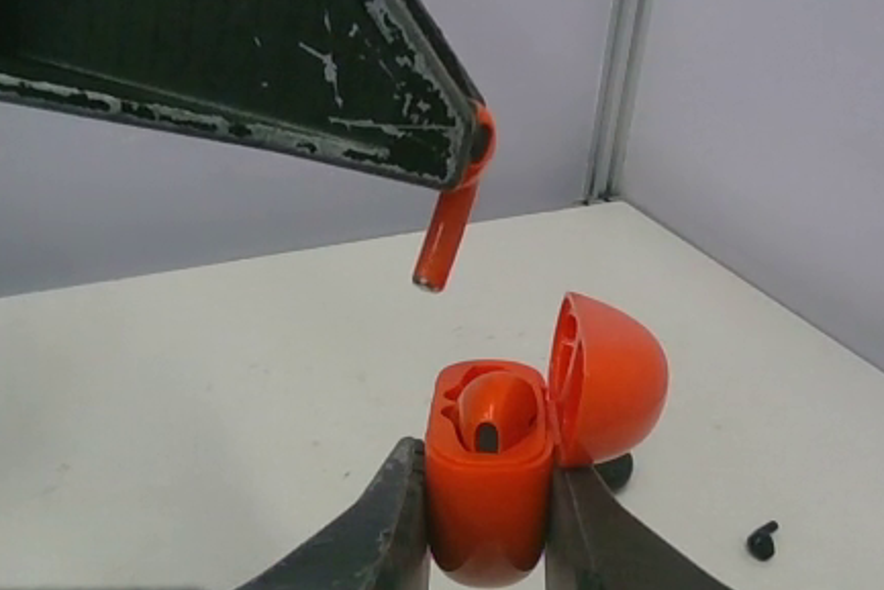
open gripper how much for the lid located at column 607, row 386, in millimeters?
19

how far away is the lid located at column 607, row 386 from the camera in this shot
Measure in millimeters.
120

